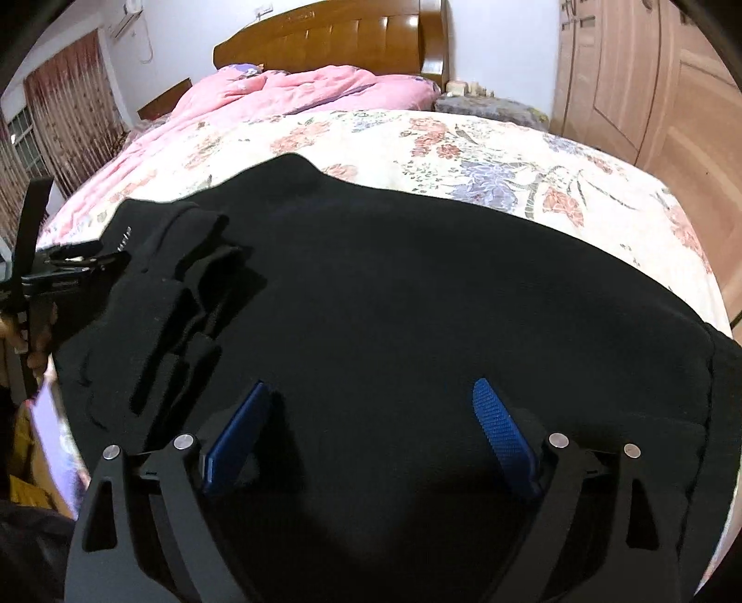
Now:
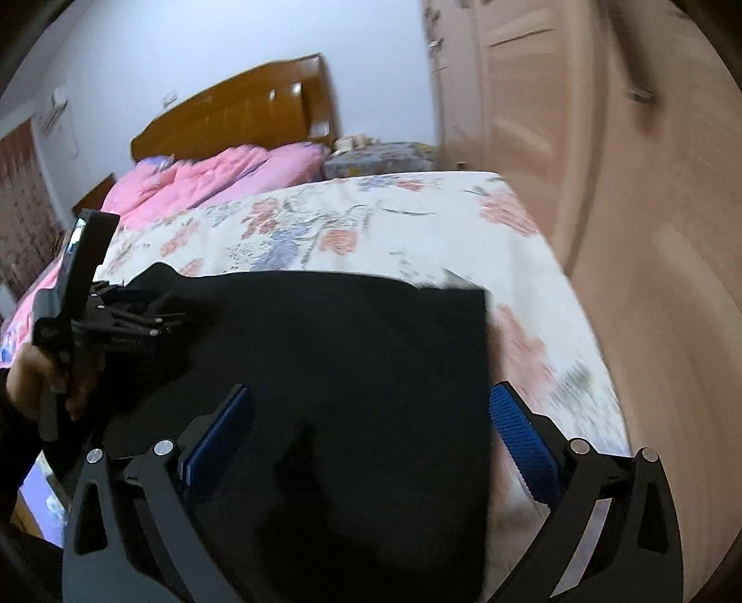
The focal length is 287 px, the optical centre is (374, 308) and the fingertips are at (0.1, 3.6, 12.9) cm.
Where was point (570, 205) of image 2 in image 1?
out of view
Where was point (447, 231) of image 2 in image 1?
[656, 238]
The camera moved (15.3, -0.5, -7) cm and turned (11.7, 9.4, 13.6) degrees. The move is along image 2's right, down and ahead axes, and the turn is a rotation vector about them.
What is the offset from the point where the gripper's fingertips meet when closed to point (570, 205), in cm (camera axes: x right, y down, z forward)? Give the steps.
In image 1: out of view, so can't triangulate
Depth ≈ 20.7 cm
Right of the camera ≈ 18.1 cm
Down from the camera ≈ -9.5 cm
Offset = (right, down, depth) − fingertips = (18.1, -9.5, 20.7) − (0.1, 3.6, 12.9) = (18.0, -13.1, 7.8) cm
Is that point where the fingertips would close? no
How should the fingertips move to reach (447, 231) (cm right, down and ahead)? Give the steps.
In image 1: (656, 238)
Lens distortion: too large to triangulate
Depth ≈ 30.8 cm
Right of the camera ≈ 8.2 cm
Down from the camera ≈ -8.7 cm
Offset = (right, down, depth) − fingertips = (8.2, -8.7, 30.8) − (0.1, 3.6, 12.9) = (8.1, -12.3, 17.9) cm
Is that point where the fingertips would close? no
